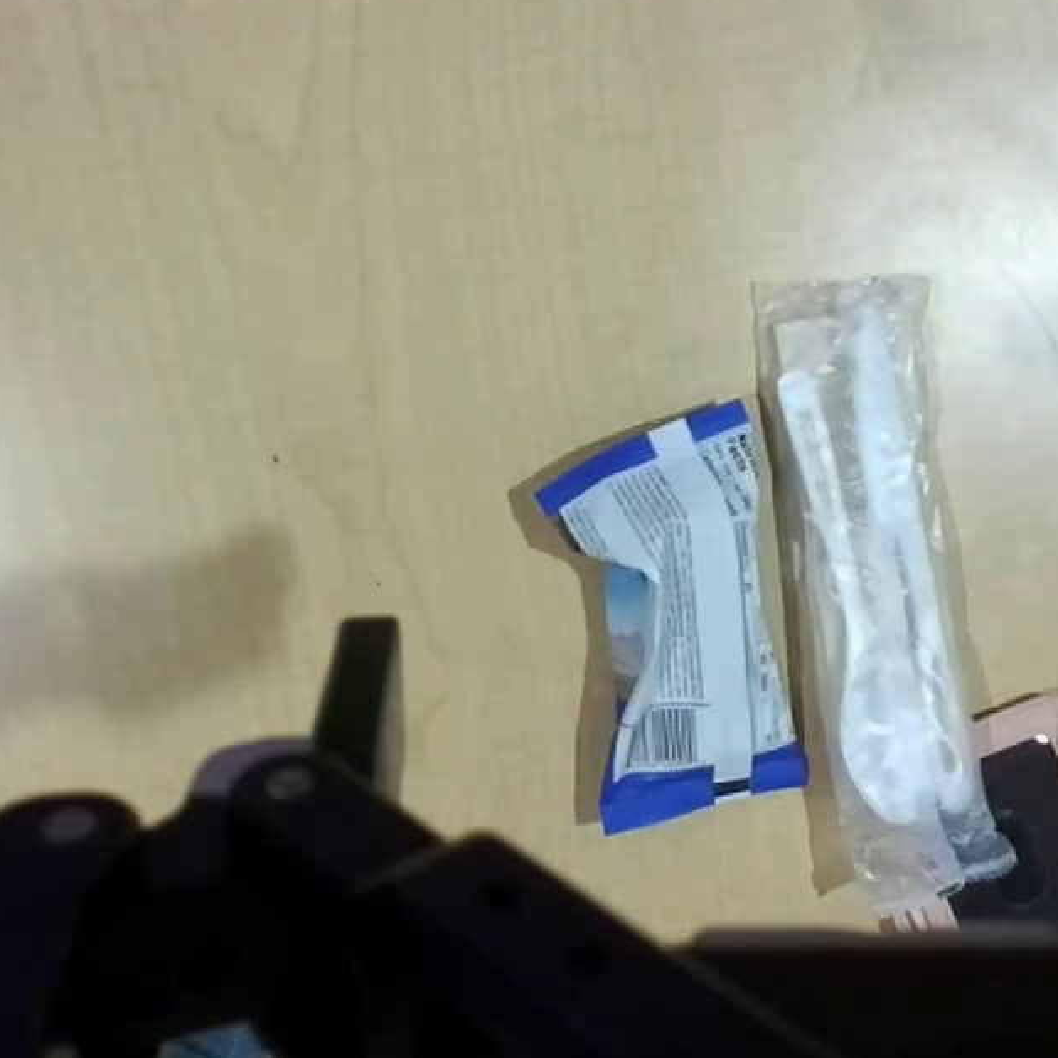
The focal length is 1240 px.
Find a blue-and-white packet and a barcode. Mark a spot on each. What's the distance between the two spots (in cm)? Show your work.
Blue-and-white packet: at (708, 625), depth ≈ 38.6 cm
Barcode: at (669, 733), depth ≈ 40.0 cm
Gap across the image ≈ 3.7 cm
Depth gap = 40.0 - 38.6 = 1.4 cm
Total distance = √(gap across the image² + depth gap²) = √(3.7² + 1.4²) = 4.0 cm
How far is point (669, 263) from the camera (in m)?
0.395
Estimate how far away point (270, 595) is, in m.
0.410
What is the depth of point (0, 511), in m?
0.404
